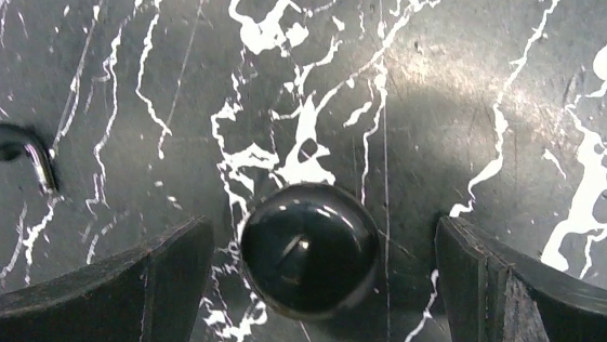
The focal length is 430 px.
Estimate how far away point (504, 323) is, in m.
0.09
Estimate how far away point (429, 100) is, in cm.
14.9
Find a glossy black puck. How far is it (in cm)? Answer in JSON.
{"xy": [308, 239], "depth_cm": 13.9}
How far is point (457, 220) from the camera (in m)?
0.14
